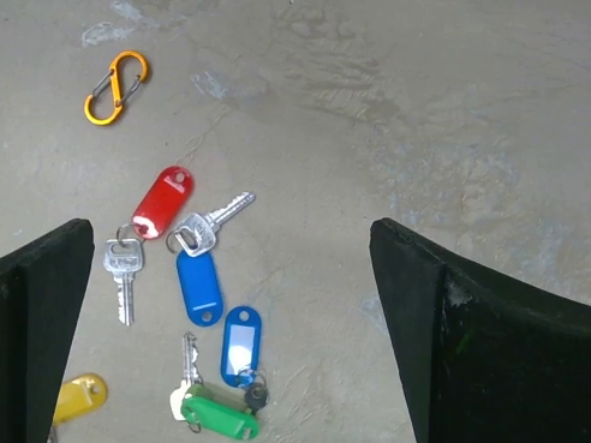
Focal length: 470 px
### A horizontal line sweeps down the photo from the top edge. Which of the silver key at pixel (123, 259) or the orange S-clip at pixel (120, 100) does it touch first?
The orange S-clip

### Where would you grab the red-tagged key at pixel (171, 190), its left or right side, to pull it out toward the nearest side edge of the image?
Left

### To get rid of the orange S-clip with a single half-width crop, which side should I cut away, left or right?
Left

